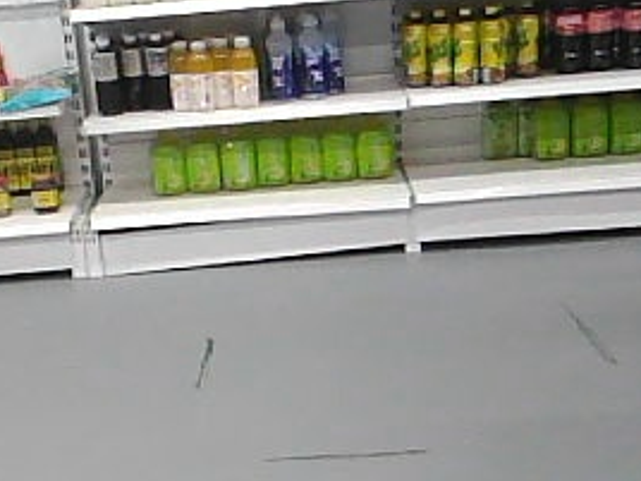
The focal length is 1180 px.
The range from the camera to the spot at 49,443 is 2.3 m.
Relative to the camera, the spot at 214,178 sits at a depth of 3.4 m.
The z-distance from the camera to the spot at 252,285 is 3.1 m.
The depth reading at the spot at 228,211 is 3.2 m.
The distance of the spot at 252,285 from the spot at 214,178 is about 0.4 m.
